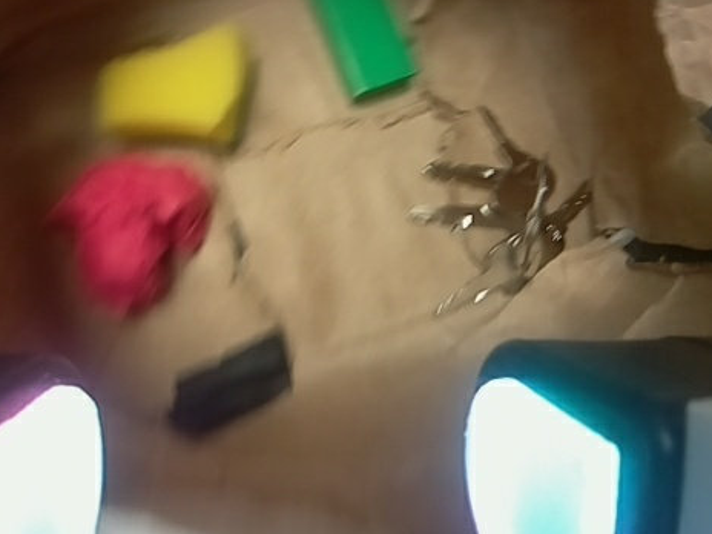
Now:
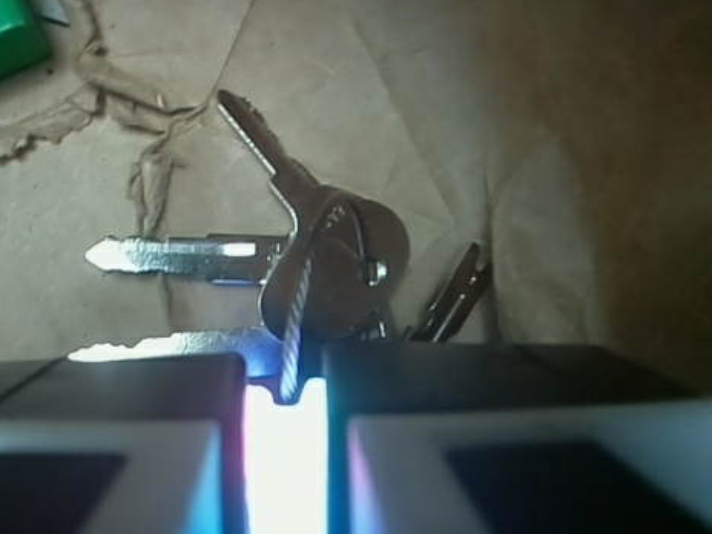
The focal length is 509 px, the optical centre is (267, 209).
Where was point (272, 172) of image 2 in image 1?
[499, 142]
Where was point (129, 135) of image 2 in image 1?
[439, 121]
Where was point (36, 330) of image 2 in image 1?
[395, 199]
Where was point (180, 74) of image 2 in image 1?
[462, 96]
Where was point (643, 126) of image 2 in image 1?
[662, 134]
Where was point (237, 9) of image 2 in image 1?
[488, 68]
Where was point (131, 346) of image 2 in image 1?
[434, 210]
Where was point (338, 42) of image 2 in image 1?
[533, 86]
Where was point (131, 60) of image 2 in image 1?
[441, 88]
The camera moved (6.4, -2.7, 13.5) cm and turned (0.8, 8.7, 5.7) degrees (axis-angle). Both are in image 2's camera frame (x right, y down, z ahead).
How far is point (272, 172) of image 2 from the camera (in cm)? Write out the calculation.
In image 1: (499, 142)
Lens distortion: small
Without the rotation = (499, 142) rotated by (-0.8, -8.7, -5.7) degrees = (404, 135)
Disparity in x = 404 - 272 = 132 px
Pixels from centre = 404 - 267 = 137 px
Depth = (focal length * move right - pixels from centre * move ahead) / disparity = (509 * 6.4 - 137 * 13.5) / 132 = (3257.6 - 1849.5) / 132 = 1408.1 / 132 = 10.7 cm
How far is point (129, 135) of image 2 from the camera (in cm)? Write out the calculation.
In image 1: (439, 121)
Lens distortion: small
Without the rotation = (439, 121) rotated by (-0.8, -8.7, -5.7) degrees = (348, 119)
Disparity in x = 348 - 129 = 219 px
Pixels from centre = 348 - 267 = 81 px
Depth = (focal length * move right - pixels from centre * move ahead) / disparity = (509 * 6.4 - 81 * 13.5) / 219 = (3257.6 - 1093.5) / 219 = 2164.1 / 219 = 9.9 cm
